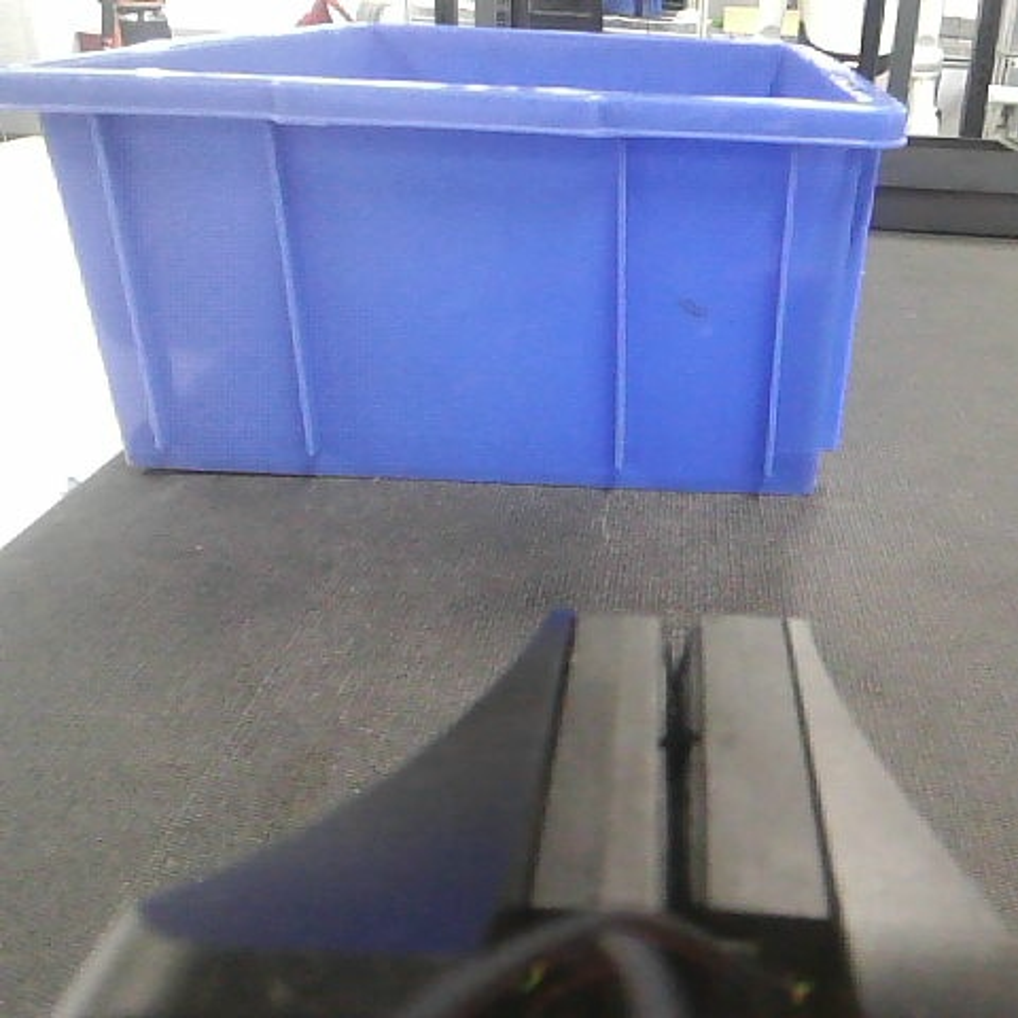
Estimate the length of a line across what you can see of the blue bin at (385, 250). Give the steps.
Real size ≈ 31.8 cm
Endpoints: (72, 238), (865, 270)
Size in pixels = √((865 - 72)² + (270 - 238)²) = 794 px
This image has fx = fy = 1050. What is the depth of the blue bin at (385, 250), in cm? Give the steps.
Depth = focal length × real size / size in pixels = 1050 × 31.8 / 794 = 42.1 cm
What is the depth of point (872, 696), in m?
0.346
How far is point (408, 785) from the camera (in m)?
0.081
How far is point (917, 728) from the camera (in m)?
0.332
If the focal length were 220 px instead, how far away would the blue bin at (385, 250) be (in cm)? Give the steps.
Depth = focal length × real size / size in pixels = 220 × 31.8 / 794 = 8.8 cm
